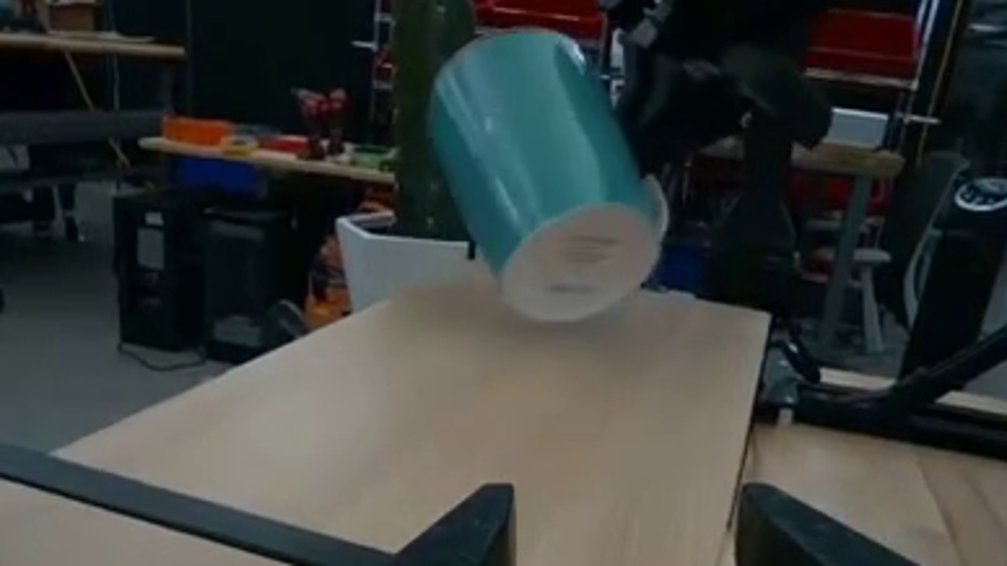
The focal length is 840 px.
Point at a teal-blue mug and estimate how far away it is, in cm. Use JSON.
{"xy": [561, 209], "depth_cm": 36.8}
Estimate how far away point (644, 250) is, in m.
0.40
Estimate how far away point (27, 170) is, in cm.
346.7
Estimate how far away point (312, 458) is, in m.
0.24
